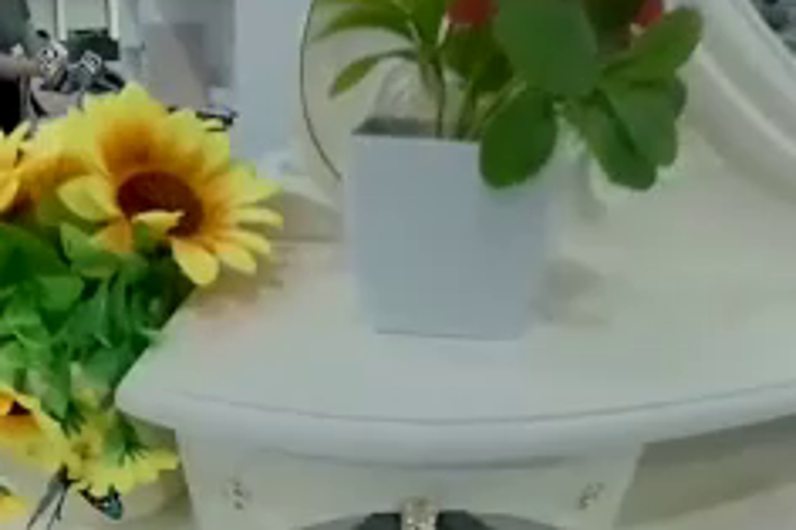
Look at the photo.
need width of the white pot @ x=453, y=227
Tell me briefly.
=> Roughly 6.3 cm.
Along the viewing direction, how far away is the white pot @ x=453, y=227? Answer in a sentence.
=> That's 15.2 cm.
